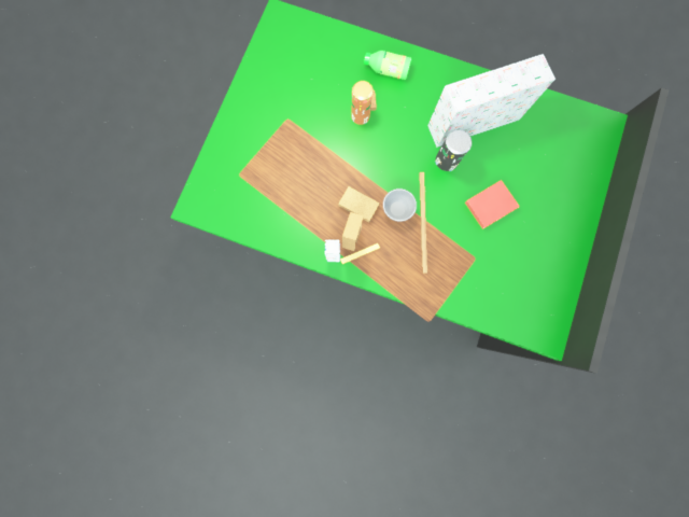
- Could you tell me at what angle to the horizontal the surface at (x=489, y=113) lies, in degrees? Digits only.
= 90
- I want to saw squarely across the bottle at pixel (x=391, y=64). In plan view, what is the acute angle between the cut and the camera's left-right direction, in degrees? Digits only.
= 76
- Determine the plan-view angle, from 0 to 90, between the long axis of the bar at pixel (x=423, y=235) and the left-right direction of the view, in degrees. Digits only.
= 90
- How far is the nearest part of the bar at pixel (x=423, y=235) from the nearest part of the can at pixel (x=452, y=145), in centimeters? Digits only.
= 4.4
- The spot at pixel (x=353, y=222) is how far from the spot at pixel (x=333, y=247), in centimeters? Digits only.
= 7.8
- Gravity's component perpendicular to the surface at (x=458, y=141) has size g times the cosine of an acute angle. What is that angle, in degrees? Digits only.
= 0
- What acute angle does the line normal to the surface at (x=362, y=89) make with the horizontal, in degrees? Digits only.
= 90
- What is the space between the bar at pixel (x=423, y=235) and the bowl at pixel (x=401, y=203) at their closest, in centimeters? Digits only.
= 3.0
